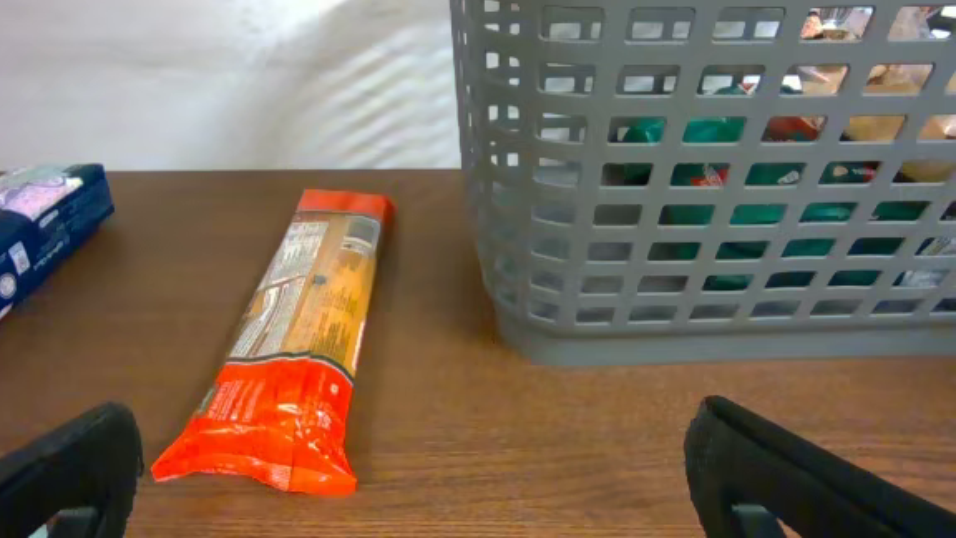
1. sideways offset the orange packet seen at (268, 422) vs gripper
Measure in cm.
7.7 centimetres to the left.
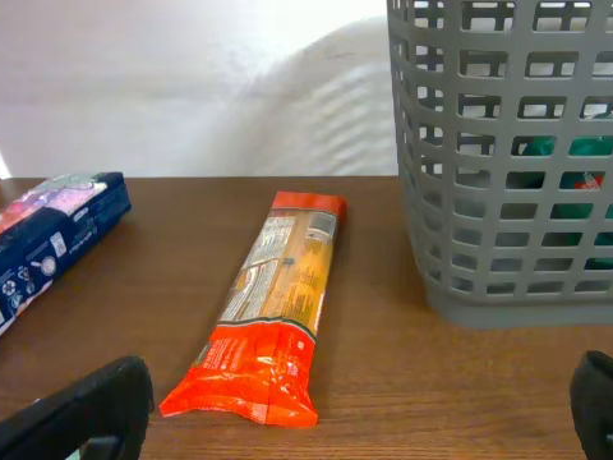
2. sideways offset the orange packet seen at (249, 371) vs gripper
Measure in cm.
7.7 centimetres to the left.
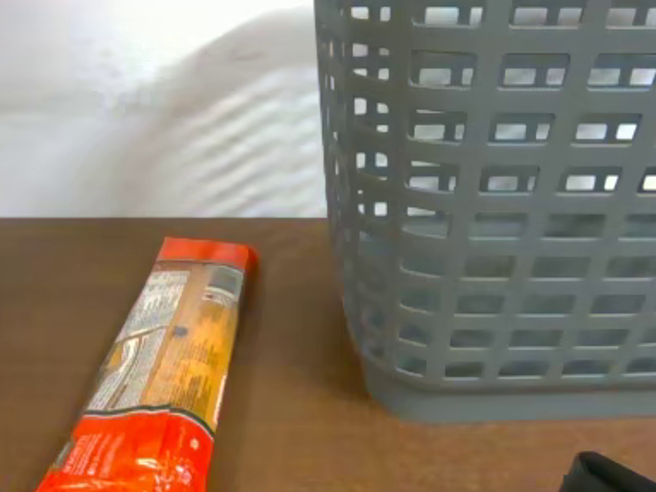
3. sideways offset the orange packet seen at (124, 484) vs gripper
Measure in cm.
7.8 centimetres to the left.
